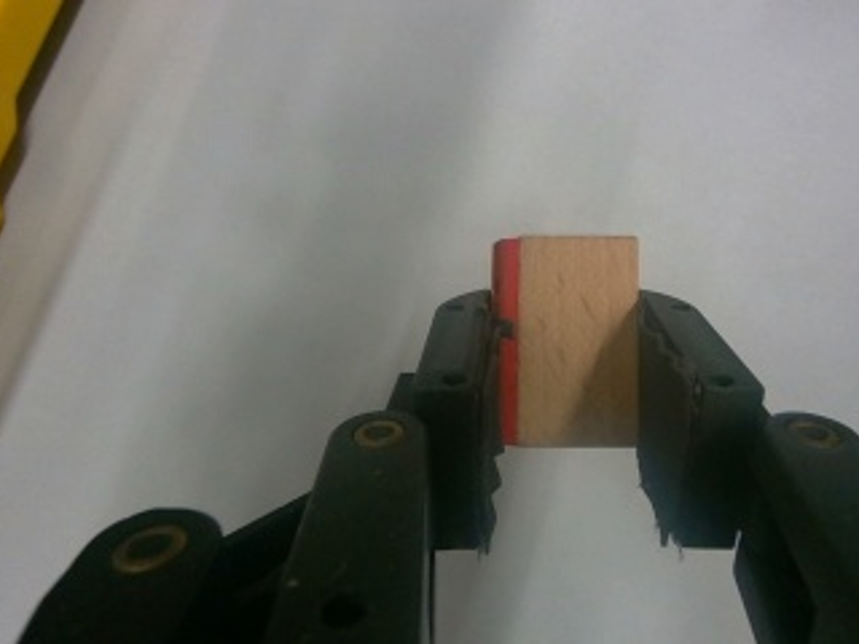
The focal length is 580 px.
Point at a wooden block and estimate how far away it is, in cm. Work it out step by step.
Location: (575, 285)
Opposite edges: (566, 237), (566, 444)
Size in pixels = 444 - 237 = 207 px
True size ≈ 3.0 cm
Depth = focal length × true size / size in pixels = 580 × 3.0 / 207 = 8.4 cm
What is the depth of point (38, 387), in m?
0.163
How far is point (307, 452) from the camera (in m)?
0.159
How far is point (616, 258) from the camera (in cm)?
8.6
